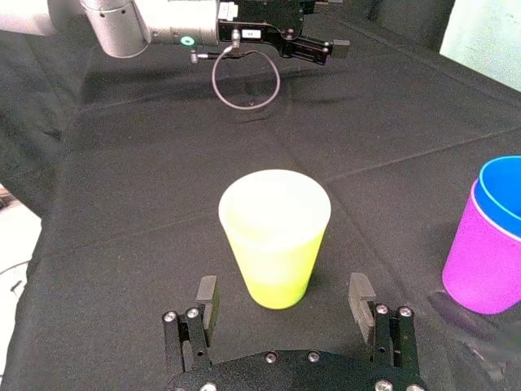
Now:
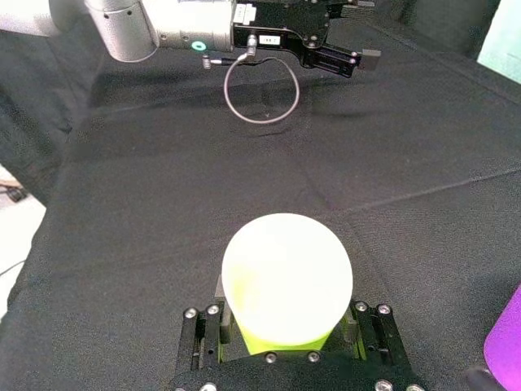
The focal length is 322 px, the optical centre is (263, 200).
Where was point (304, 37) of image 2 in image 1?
[282, 30]
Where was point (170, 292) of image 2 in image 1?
[177, 252]
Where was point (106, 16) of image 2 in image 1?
[102, 15]
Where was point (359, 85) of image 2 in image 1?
[333, 76]
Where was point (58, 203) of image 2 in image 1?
[64, 186]
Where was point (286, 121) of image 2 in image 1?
[269, 108]
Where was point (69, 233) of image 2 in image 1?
[79, 211]
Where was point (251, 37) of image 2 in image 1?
[235, 31]
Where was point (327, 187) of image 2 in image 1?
[309, 161]
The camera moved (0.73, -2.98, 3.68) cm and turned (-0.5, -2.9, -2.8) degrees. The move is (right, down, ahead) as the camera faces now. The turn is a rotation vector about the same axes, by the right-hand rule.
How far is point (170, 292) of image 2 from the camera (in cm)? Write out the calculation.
Same point in image 1: (177, 252)
Lens distortion: small
Without the rotation = (177, 252) rotated by (0.5, 2.9, 2.8) degrees = (192, 245)
Parallax in y = 245 - 292 = -47 px
Pixels from centre = 245 - 200 = 45 px
Depth = (focal length * move down - pixels from centre * move ahead) / parallax = (322 * (-2.98) - 45 * 3.68) / (-47) = (-959.56 - 165.6) / (-47) = -1125.16 / (-47) = 23.9 cm
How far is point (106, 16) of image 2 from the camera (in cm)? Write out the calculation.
Same point in image 1: (102, 15)
Lens distortion: small
Without the rotation = (102, 15) rotated by (0.5, 2.9, 2.8) degrees = (130, 8)
Parallax in x = 130 - 106 = 24 px
Pixels from centre = 130 - 263 = -133 px
Depth = (focal length * move right - pixels from centre * move ahead) / parallax = (322 * 0.73 - (-133) * 3.68) / 24 = (235.06 - (-489.44)) / 24 = 724.5 / 24 = 30.2 cm
